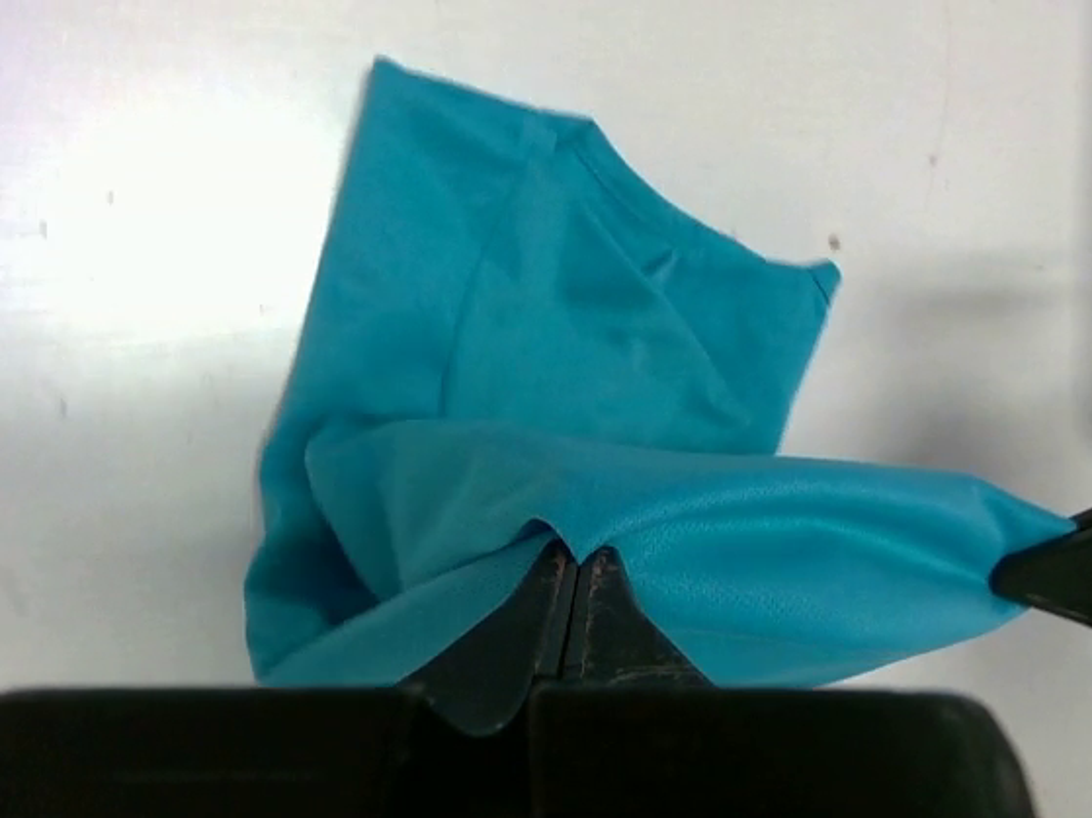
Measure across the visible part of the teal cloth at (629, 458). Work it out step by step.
Physical size ≈ 24.4 cm
Opposite edges: (296, 363), (995, 563)
Size in the image = √((995 - 296)² + (563 - 363)²) = 727 px
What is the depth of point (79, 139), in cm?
22.9
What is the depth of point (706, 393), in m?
0.34
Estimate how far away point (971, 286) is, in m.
0.40
